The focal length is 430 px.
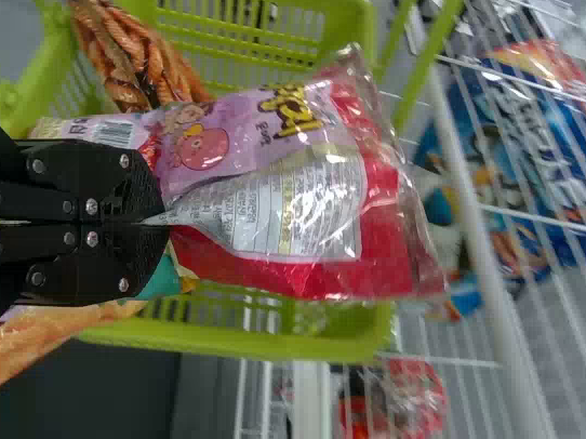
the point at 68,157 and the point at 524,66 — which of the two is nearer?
the point at 68,157

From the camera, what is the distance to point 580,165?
15.34 inches

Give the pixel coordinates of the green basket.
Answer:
(353, 327)

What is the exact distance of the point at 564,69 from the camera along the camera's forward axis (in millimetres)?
455

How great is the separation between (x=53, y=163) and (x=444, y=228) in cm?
42.9

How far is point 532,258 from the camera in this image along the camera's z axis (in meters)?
0.40

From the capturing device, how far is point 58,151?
116 mm

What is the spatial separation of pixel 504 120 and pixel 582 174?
9.5cm

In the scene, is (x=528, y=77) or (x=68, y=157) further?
(x=528, y=77)

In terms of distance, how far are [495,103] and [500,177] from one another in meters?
0.09

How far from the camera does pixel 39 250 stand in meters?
0.11

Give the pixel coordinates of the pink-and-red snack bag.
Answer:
[283,190]

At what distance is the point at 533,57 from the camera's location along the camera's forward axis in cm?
46.4

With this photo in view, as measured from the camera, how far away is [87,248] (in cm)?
12.6

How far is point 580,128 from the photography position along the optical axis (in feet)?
1.35

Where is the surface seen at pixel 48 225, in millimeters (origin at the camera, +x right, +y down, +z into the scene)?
(-64, 2, 113)

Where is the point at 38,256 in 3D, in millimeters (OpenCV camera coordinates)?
(-65, 10, 110)

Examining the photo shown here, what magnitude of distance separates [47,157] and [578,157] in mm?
433
